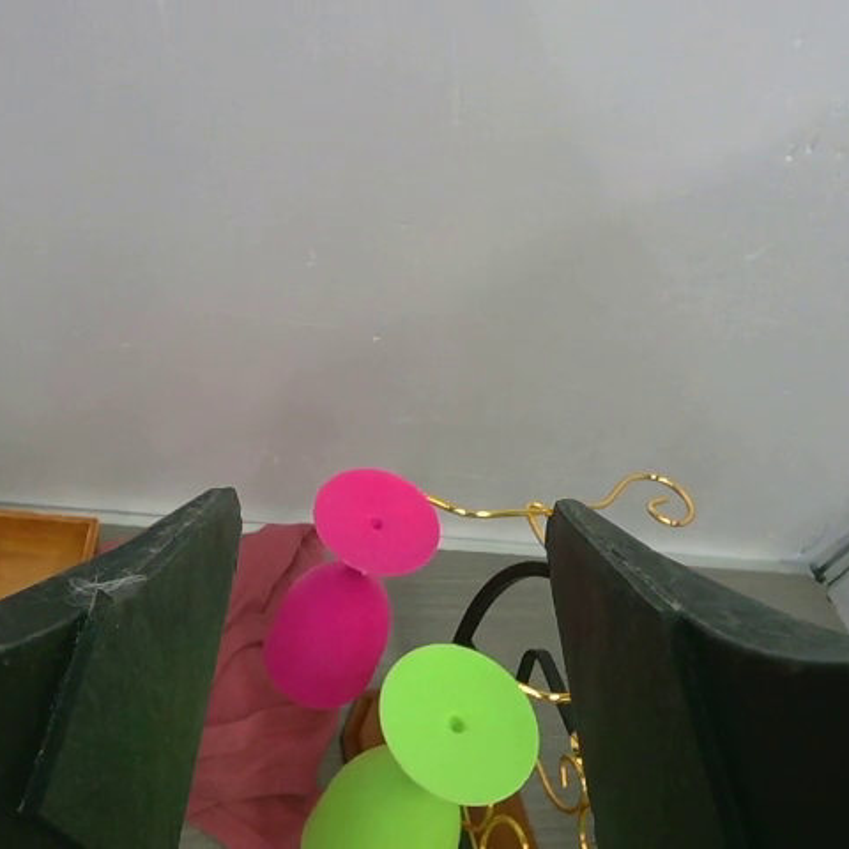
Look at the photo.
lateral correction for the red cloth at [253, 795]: left
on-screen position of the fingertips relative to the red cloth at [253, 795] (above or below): above
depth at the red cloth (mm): 494
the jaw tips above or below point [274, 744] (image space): above
